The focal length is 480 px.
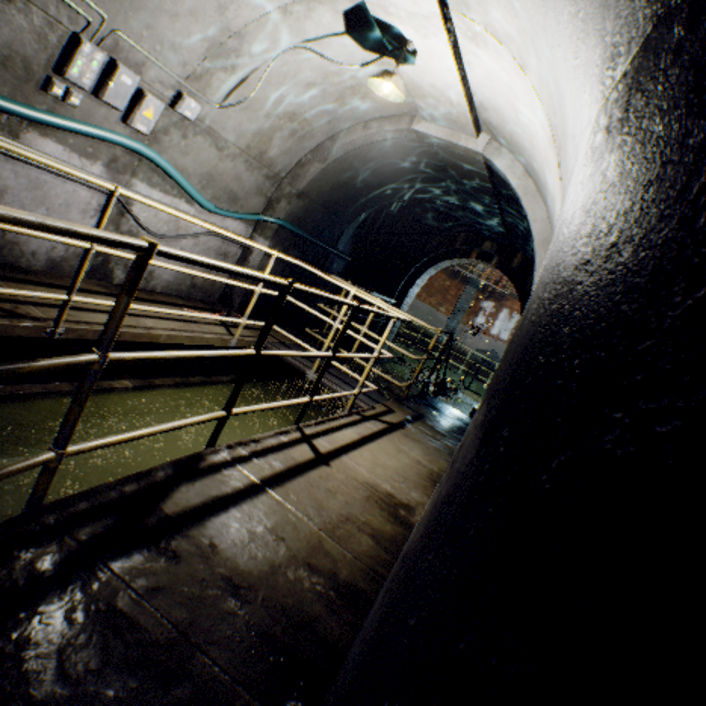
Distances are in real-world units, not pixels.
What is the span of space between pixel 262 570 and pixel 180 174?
4882mm

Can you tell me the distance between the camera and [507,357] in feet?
4.47

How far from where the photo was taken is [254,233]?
7.59m

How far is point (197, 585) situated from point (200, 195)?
5.19m

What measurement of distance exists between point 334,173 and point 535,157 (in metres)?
3.96

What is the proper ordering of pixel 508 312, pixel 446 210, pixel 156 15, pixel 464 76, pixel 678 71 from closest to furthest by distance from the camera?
pixel 678 71, pixel 156 15, pixel 464 76, pixel 446 210, pixel 508 312

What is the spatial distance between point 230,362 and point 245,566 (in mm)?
4721

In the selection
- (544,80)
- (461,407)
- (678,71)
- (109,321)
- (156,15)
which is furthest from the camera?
(461,407)

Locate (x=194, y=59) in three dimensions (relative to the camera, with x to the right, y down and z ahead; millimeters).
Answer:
(-1690, -3114, 4869)

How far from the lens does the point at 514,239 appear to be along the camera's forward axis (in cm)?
1168

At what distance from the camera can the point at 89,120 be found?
14.9ft

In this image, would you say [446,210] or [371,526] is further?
[446,210]

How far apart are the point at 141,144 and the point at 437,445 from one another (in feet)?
16.1

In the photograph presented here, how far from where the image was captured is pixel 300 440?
4.15 metres

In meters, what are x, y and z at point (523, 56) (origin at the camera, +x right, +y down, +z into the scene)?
(1.29, -2.25, 3.57)

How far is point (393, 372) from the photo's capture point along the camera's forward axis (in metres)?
15.1

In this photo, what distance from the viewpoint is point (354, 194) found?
918cm

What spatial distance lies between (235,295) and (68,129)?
12.2ft

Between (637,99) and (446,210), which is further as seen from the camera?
(446,210)

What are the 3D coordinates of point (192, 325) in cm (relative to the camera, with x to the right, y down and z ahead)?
(-197, -34, 582)

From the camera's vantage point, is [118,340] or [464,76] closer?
[118,340]

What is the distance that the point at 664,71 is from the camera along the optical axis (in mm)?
901

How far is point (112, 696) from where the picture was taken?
5.08ft
